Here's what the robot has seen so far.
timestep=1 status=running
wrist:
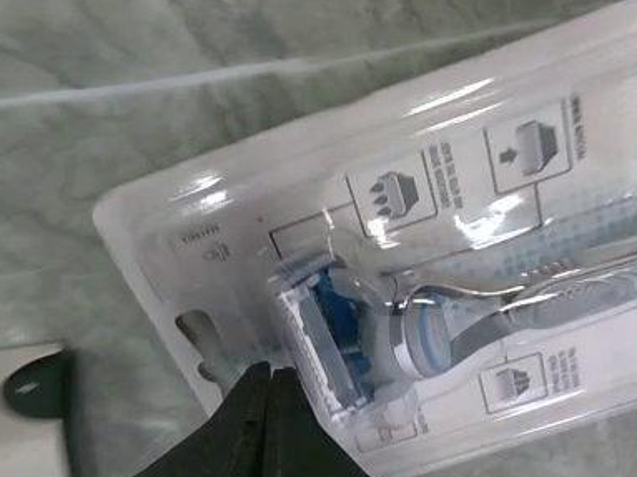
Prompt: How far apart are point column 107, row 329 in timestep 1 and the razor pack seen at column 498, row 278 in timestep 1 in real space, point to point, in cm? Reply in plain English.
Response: They're about 8.7 cm apart.

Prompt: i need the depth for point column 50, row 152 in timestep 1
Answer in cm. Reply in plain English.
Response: Point column 50, row 152 in timestep 1 sits about 12.5 cm away.

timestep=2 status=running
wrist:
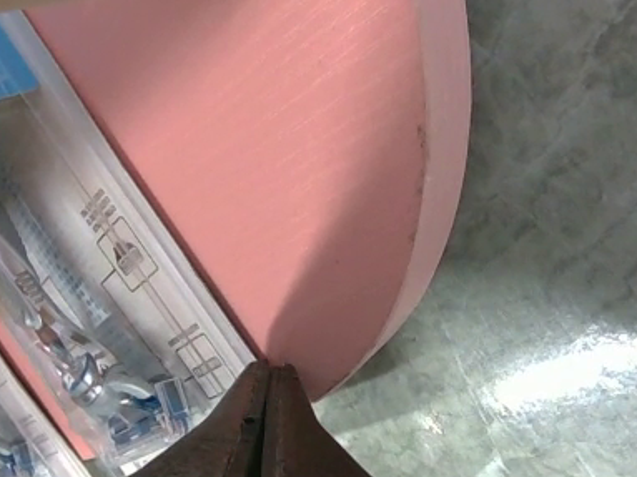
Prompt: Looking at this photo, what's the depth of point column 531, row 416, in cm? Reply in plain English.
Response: 14.9 cm or so.

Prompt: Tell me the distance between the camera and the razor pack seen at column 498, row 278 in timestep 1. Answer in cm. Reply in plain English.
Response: 14.3 cm.

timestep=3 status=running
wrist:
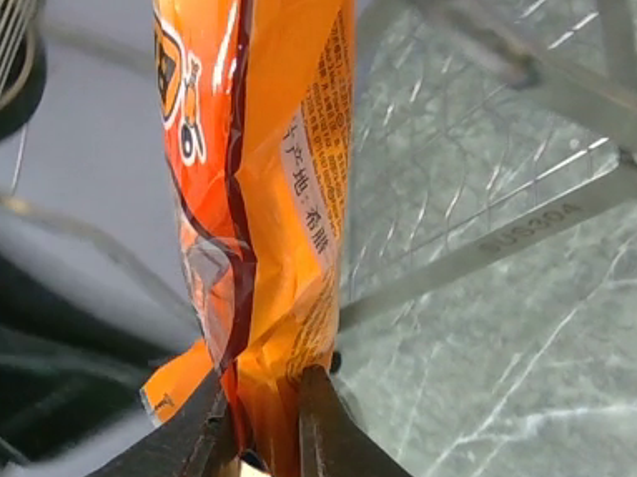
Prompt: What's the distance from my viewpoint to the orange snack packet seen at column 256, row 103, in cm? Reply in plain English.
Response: Depth: 10.0 cm.

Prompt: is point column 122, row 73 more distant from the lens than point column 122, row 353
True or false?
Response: true

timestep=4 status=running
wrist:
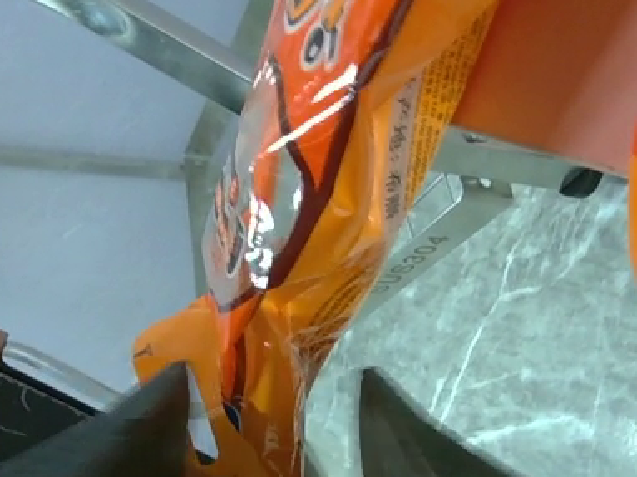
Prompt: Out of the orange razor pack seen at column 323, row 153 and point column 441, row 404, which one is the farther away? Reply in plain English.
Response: That's point column 441, row 404.

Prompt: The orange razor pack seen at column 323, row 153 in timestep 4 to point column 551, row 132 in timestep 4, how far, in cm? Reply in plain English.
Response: Around 3.3 cm, point to point.

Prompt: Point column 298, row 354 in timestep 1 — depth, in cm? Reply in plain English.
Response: Close to 14.5 cm.

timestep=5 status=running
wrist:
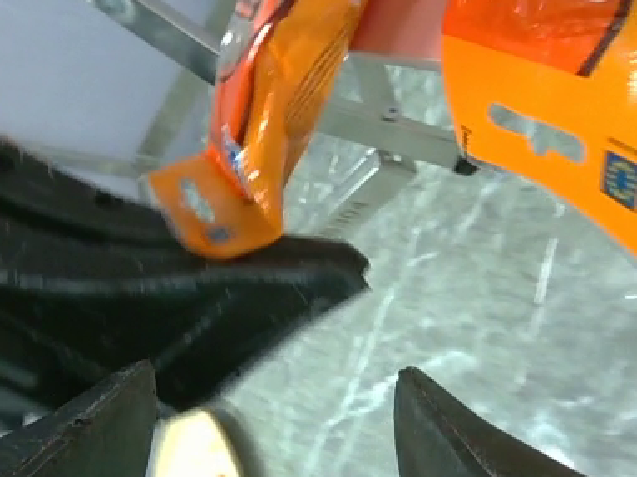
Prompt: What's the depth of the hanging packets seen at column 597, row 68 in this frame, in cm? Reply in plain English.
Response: Close to 10.7 cm.

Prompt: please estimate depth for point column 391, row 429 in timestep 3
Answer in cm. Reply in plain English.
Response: Approximately 51.7 cm.

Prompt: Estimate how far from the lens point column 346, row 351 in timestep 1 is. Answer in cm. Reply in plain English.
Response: I'd say 14.5 cm.

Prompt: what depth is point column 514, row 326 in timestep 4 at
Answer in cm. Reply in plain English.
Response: About 35.8 cm.

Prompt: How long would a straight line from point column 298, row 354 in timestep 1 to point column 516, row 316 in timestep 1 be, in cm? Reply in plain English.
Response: I'd say 4.7 cm.

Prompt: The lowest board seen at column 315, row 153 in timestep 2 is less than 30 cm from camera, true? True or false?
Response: true

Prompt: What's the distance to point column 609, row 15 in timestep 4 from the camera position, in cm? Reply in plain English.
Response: The depth is 8.5 cm.

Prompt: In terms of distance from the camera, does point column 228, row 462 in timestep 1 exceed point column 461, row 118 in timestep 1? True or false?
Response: false

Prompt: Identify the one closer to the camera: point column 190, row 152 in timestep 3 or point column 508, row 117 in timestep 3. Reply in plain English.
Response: Point column 190, row 152 in timestep 3 is nearer the lens.

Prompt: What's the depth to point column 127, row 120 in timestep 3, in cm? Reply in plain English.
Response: It's 68.0 cm away.

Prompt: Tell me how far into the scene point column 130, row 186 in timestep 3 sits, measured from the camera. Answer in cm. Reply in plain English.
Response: The camera is 69.6 cm from point column 130, row 186 in timestep 3.

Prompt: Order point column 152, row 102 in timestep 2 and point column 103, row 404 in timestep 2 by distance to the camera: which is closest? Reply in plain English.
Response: Point column 152, row 102 in timestep 2, it seems.

